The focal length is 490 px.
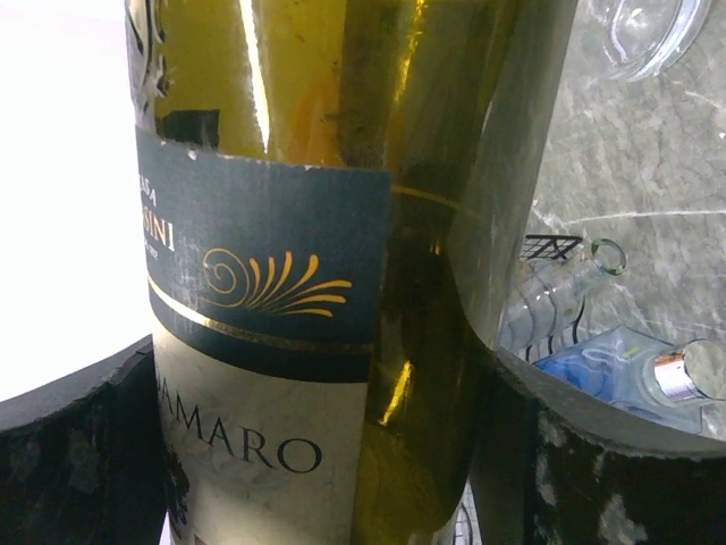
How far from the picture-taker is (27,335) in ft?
1.924

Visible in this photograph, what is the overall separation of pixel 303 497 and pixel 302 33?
0.237ft

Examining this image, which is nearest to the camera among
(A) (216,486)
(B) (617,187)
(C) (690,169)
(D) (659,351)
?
(A) (216,486)

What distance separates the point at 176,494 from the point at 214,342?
43mm

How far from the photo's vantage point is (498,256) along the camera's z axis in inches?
3.37

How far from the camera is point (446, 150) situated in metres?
0.069

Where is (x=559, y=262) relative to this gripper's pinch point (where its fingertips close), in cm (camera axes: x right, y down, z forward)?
(19.4, -2.7, 31.4)

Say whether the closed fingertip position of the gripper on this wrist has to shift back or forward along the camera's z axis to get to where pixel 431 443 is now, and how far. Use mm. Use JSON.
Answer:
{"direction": "back", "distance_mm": 58}

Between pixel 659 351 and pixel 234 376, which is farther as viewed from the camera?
pixel 659 351

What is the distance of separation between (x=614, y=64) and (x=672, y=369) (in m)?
0.272

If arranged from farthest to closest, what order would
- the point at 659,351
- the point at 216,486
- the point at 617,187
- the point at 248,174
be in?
the point at 617,187 > the point at 659,351 > the point at 216,486 > the point at 248,174

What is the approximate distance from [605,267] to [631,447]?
0.316 m

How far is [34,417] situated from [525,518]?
3.49 inches

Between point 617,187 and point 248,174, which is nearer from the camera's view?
point 248,174

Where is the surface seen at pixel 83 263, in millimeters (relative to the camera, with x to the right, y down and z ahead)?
(-354, -11, 606)

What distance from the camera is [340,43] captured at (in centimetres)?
6.0

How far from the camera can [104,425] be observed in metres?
0.085

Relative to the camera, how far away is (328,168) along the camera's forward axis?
0.065m

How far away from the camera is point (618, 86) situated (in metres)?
0.407

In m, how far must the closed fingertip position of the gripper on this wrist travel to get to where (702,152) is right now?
0.315

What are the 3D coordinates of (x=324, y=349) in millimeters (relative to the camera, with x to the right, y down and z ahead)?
(-6, 12, 74)

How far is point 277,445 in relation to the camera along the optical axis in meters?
0.080

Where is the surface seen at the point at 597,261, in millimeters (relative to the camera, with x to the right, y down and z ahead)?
(166, -8, 350)

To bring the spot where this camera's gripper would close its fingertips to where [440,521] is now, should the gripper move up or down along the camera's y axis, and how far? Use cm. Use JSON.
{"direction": "down", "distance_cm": 3.4}

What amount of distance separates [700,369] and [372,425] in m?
0.256

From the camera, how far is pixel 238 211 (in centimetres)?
6.8

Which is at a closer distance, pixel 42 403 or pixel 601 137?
pixel 42 403
